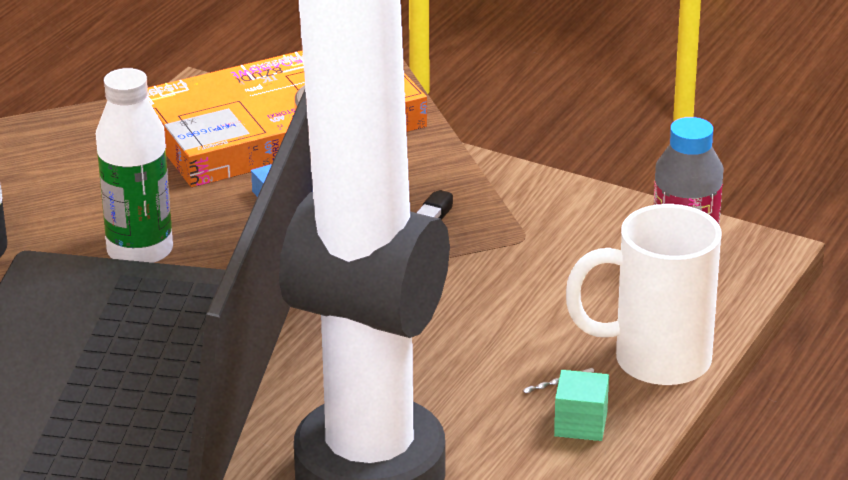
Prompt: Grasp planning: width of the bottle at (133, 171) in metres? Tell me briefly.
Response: Just about 0.05 metres.

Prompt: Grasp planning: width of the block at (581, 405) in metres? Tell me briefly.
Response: Just about 0.03 metres.

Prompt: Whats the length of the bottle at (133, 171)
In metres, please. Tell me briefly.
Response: Somewhere around 0.15 metres.

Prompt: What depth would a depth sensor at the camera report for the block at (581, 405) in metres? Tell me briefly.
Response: 1.60 metres.

